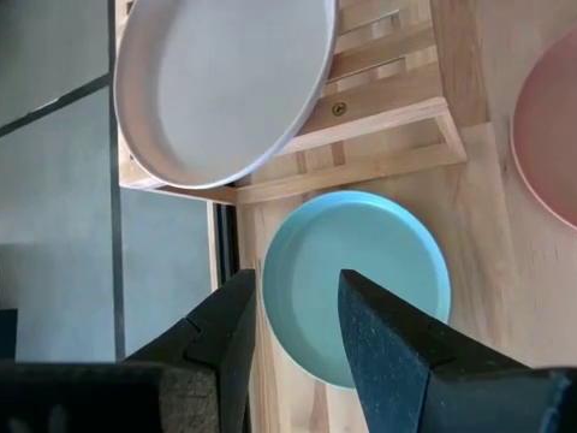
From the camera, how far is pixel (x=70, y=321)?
198.7 centimeters
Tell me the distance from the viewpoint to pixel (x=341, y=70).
23.1 centimeters
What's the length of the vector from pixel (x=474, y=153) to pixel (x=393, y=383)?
32.3 centimeters
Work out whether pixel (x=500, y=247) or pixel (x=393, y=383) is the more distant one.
pixel (x=500, y=247)
